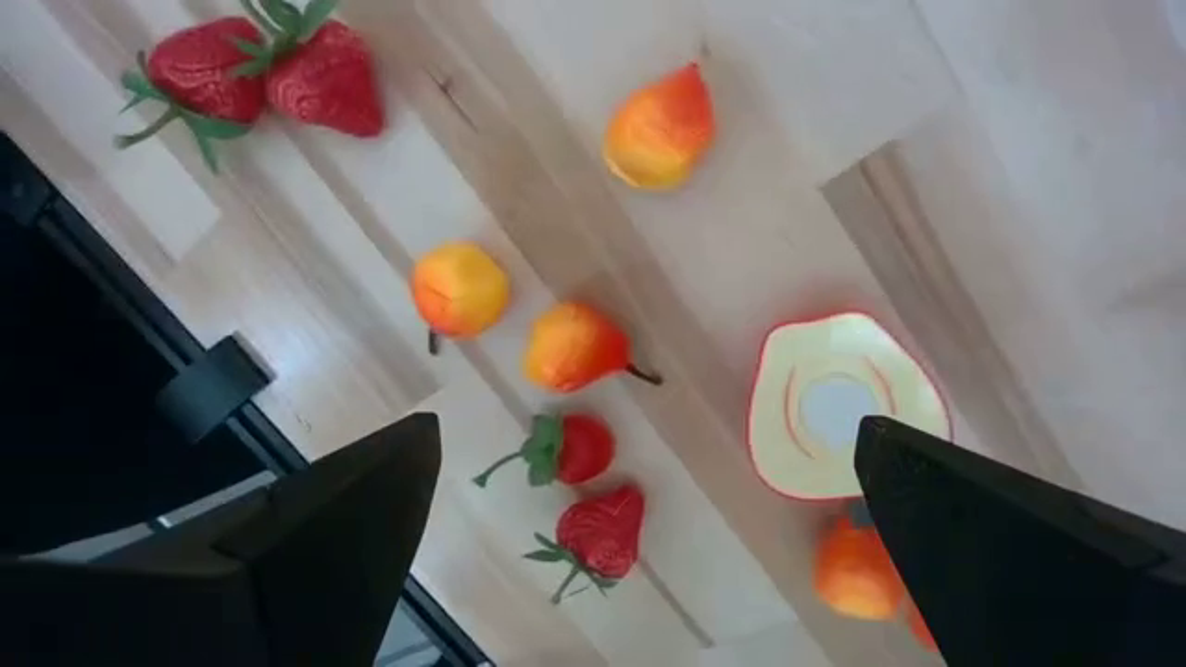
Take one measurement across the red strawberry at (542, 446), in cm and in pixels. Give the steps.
Actual size ≈ 2.4 cm
Opposite edges: (542, 415), (544, 484)
Size in pixels = √((544 - 542)² + (484 - 415)²) = 69 px
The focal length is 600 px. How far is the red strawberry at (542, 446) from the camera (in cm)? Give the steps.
Depth = focal length × actual size / size in pixels = 600 × 2.4 / 69 = 20.9 cm
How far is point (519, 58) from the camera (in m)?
0.18
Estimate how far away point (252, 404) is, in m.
0.26
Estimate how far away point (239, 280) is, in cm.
23.4
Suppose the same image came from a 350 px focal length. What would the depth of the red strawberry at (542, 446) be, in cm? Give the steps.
Depth = focal length × actual size / size in pixels = 350 × 2.4 / 69 = 12.2 cm
